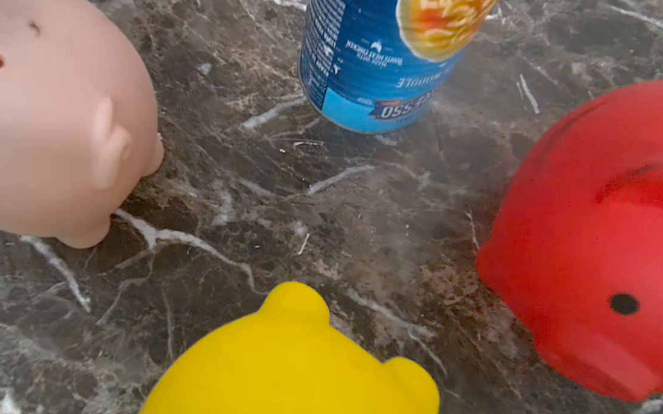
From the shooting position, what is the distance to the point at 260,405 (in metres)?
0.093

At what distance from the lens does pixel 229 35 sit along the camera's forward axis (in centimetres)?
25.4

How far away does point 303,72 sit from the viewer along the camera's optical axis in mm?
238

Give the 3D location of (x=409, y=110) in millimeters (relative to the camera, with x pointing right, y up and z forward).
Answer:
(40, 49, 234)

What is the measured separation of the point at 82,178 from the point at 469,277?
0.635 feet

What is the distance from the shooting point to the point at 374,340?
0.685ft

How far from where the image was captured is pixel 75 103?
13.0cm

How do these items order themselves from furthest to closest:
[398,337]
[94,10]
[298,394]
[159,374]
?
[398,337]
[159,374]
[94,10]
[298,394]

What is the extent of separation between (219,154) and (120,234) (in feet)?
0.226

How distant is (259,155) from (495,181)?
0.135 meters

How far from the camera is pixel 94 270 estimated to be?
0.192 m

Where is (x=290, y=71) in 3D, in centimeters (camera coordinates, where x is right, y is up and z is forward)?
(-2.7, 7.8, 25.3)

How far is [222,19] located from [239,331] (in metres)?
0.211

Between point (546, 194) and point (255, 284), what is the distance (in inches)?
5.21

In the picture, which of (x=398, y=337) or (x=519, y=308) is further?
(x=398, y=337)

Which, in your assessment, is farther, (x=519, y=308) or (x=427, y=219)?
(x=427, y=219)

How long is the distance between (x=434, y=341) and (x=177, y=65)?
208 mm

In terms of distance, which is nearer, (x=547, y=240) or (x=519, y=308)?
(x=547, y=240)

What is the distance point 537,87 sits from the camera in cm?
28.0

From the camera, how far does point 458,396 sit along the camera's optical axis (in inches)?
8.19

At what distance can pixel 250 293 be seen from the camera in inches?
8.05

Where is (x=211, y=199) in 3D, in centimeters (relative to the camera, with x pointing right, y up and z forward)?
(-6.8, 0.4, 21.7)

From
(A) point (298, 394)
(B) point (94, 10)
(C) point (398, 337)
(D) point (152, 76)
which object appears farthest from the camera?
(D) point (152, 76)
